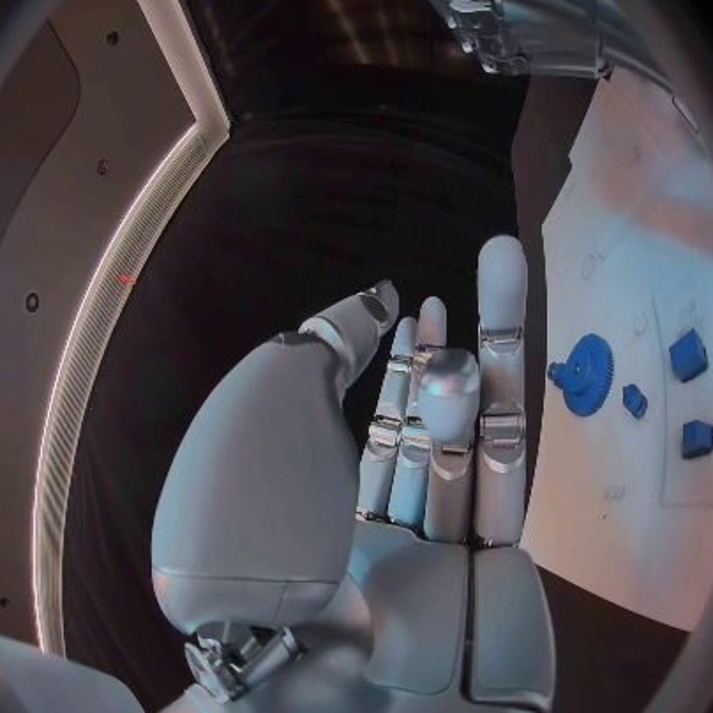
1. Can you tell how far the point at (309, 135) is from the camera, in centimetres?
about 102.6 cm
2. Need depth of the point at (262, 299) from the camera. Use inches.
about 29.8 in
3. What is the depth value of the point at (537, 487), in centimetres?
about 20.9 cm
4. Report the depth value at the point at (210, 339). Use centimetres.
about 74.4 cm
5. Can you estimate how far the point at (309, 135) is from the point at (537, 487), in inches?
about 54.4 in
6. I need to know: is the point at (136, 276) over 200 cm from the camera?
nope
